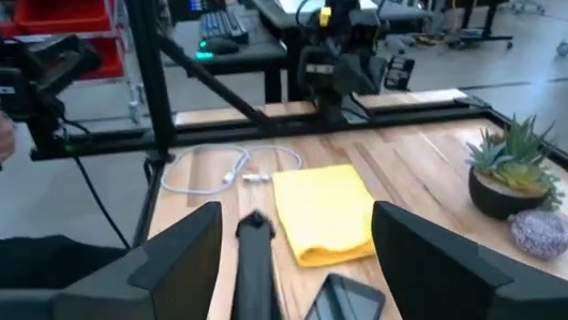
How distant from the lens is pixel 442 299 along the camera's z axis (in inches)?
2.88

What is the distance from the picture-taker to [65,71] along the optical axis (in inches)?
28.68

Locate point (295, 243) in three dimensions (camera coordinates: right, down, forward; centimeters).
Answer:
(1.5, 11.4, 48.1)

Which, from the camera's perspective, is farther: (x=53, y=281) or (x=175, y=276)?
(x=53, y=281)

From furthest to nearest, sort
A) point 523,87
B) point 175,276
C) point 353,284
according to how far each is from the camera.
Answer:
point 523,87
point 353,284
point 175,276

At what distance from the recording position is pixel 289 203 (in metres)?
0.563

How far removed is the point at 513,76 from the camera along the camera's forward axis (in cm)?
351.4

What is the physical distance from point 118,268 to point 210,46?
103.5 centimetres

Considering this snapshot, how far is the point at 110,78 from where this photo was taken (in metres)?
2.703

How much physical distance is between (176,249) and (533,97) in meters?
3.777

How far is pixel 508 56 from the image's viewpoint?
4084 mm

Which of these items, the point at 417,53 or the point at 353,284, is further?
the point at 417,53

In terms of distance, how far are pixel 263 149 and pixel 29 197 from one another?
1944 mm

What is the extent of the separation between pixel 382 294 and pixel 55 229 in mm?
1876

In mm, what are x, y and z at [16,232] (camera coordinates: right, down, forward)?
(-1396, 378, 1739)

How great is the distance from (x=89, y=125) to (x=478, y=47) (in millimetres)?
4463

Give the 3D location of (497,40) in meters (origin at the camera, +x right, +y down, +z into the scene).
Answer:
(2.716, -1.522, 4.519)

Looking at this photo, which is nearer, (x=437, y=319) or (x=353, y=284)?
(x=437, y=319)

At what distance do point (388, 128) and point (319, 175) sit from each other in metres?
0.272

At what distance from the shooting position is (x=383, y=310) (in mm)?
409

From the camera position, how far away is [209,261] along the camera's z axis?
0.280 ft

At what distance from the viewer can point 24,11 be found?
2320 millimetres

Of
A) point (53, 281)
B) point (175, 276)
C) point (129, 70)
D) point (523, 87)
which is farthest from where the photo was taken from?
point (523, 87)
